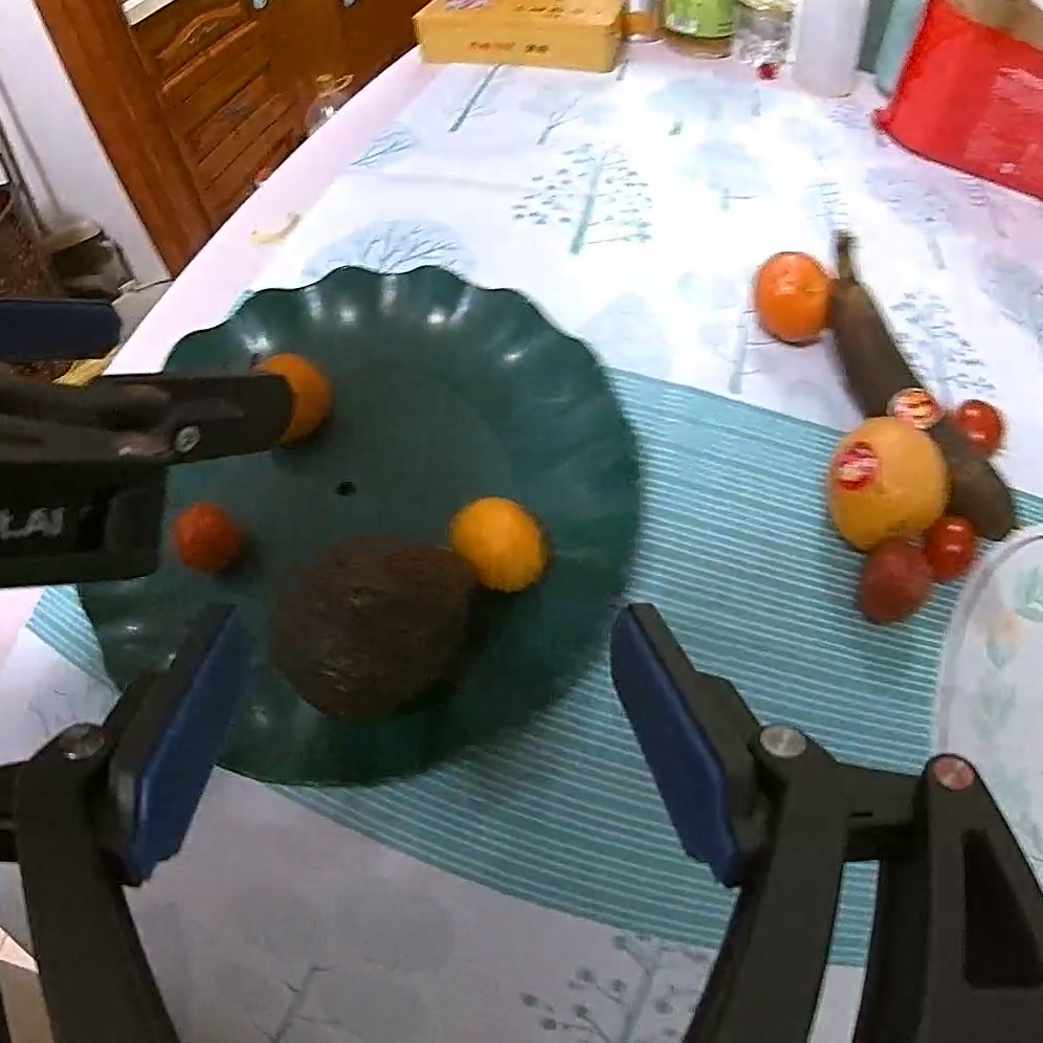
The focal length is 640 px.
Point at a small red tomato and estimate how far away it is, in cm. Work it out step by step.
Location: (208, 542)
Opposite edges: (183, 510), (228, 567)
Size in pixels = sqrt((228 - 183)^2 + (567 - 510)^2) = 73 px
Actual size ≈ 2.9 cm
Distance = focal length * actual size / size in pixels = 640 * 2.9 / 73 = 25.4 cm
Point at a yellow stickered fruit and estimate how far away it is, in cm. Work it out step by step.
Location: (493, 533)
Opposite edges: (469, 504), (532, 582)
Size in pixels = sqrt((532 - 469)^2 + (582 - 504)^2) = 100 px
Actual size ≈ 3.6 cm
Distance = focal length * actual size / size in pixels = 640 * 3.6 / 100 = 23.0 cm
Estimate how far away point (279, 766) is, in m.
0.19
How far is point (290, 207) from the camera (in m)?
0.41
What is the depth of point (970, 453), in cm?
20.3
